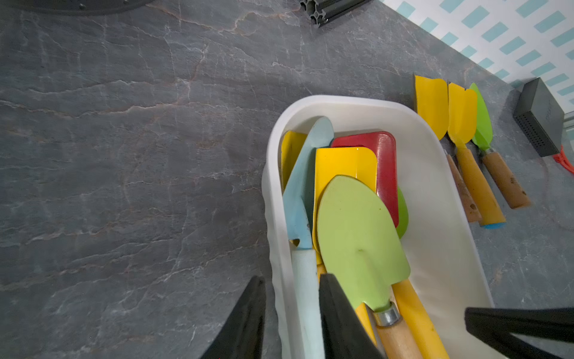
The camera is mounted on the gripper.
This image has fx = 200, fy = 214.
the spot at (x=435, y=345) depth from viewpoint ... 171 millimetres.
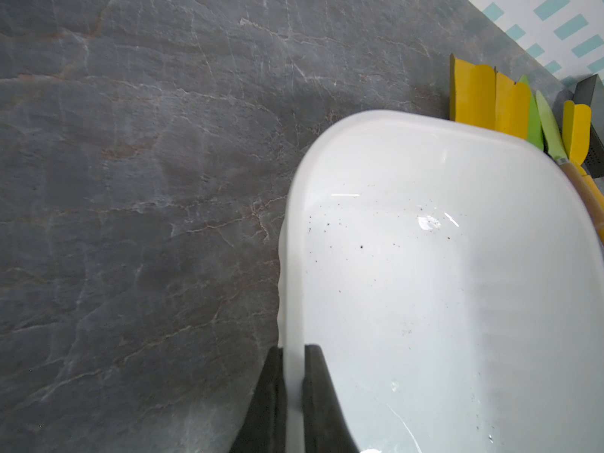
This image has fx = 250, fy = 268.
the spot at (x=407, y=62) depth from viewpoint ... 246 millimetres.
